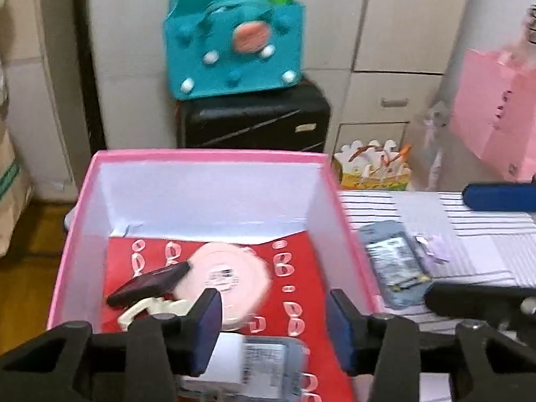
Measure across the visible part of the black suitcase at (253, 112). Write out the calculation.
Actual size ≈ 35.8 cm
Edge pixels: (176, 110), (330, 115)
Apparent size = √((330 − 176)² + (115 − 110)²) = 154 px
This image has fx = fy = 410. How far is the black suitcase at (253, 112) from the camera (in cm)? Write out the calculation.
Distance from the camera = focal length × actual size / apparent size = 410 × 35.8 / 154 = 95.3 cm
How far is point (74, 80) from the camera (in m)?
1.145
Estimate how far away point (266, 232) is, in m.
0.403
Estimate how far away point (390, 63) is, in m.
1.123
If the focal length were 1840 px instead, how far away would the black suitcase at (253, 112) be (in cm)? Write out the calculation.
Distance from the camera = focal length × actual size / apparent size = 1840 × 35.8 / 154 = 427.7 cm
